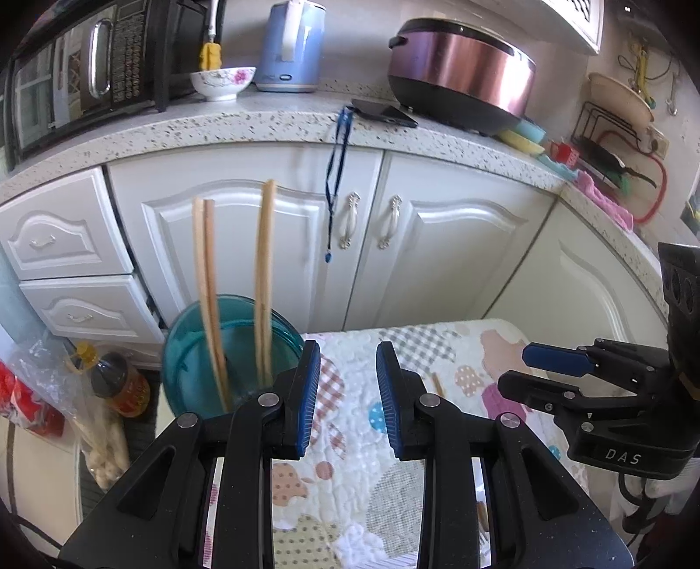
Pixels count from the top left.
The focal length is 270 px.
nearer to lens (point (501, 224) / point (484, 363)): point (484, 363)
distance from point (490, 363) to point (298, 275) (millimeters): 373
farther item, point (269, 291) vs point (490, 363): point (490, 363)
Euclidean distance point (484, 363) to point (269, 291) (millimeters): 340
